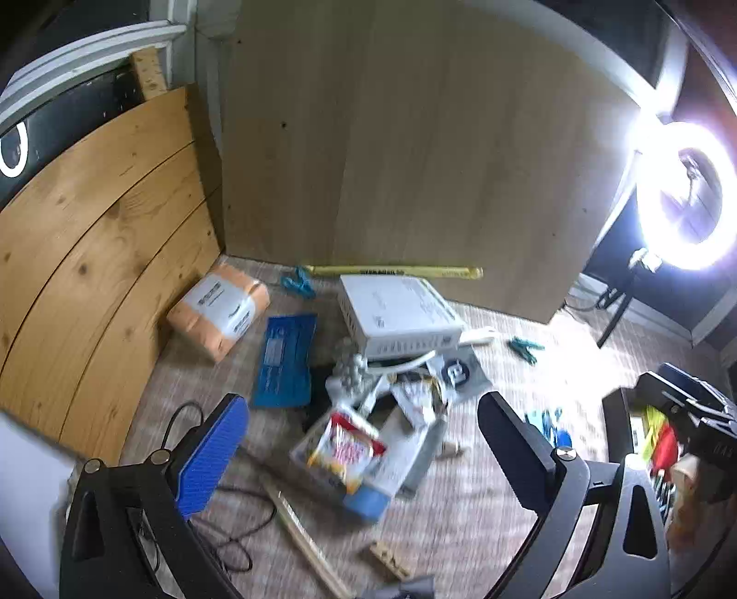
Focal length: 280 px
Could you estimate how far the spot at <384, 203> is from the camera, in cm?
The spot at <384, 203> appears at a camera distance of 33.9 centimetres.
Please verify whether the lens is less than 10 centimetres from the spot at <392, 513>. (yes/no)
no
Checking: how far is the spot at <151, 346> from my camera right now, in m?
The spot at <151, 346> lies at roughly 0.269 metres from the camera.
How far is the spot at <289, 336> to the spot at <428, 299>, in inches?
Measured in 3D, the distance from the spot at <289, 336> to the spot at <428, 299> is 6.8 inches.
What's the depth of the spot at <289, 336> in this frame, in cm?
The camera is separated from the spot at <289, 336> by 33.0 centimetres.
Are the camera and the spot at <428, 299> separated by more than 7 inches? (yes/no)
yes
